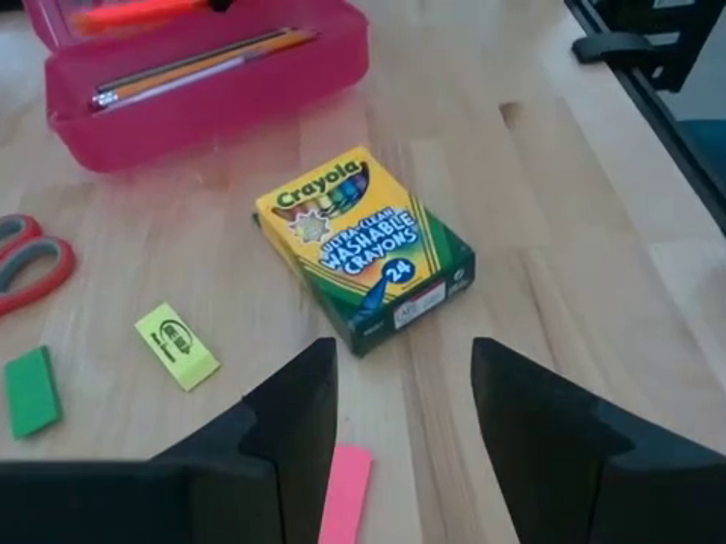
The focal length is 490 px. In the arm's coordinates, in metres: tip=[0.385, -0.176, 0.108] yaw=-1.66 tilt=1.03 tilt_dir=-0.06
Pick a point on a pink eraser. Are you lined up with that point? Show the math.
Pink eraser: pixel (347, 491)
Spot straight below the gripper: (401, 498)
Gap right in the picture ≈ -0.021 m
Gap up in the picture ≈ 0.002 m
Picture right, in the arm's axes = (cos(yaw), sin(yaw)) = (cos(-1.66), sin(-1.66)) = (-0.089, -0.996)
Picture up, in the arm's axes = (-sin(yaw), cos(yaw)) = (0.996, -0.089)
Move = gap right × picture right + gap up × picture up = -0.021 × (-0.089, -0.996) + 0.002 × (0.996, -0.089) = (0.004, 0.021) m
Target = tip + move = (0.385, -0.176) + (0.004, 0.021) = (0.389, -0.155) m
Length of the move = √(0.004² + 0.021²) = 0.021 m
Lined up (within 0.02 m)? 0.021 ≥ 0.02, so no
